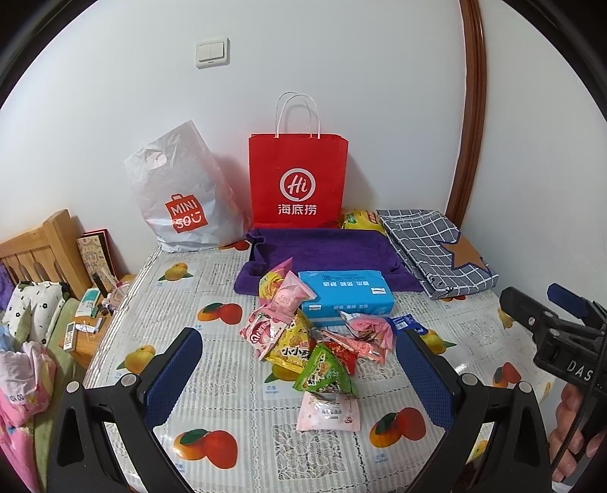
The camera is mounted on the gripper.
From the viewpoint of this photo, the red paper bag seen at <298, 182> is 53.4 cm away.
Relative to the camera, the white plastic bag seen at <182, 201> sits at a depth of 48.0 cm.
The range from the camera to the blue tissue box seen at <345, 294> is 36.4 cm.
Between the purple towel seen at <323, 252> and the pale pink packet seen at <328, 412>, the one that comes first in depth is the pale pink packet.
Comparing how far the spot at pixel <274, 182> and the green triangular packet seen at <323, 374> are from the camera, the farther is the spot at pixel <274, 182>.
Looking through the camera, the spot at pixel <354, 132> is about 56.6 cm away.
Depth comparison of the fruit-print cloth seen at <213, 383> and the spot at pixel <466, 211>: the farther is the spot at pixel <466, 211>.
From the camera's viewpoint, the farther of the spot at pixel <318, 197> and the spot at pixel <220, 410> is the spot at pixel <318, 197>.
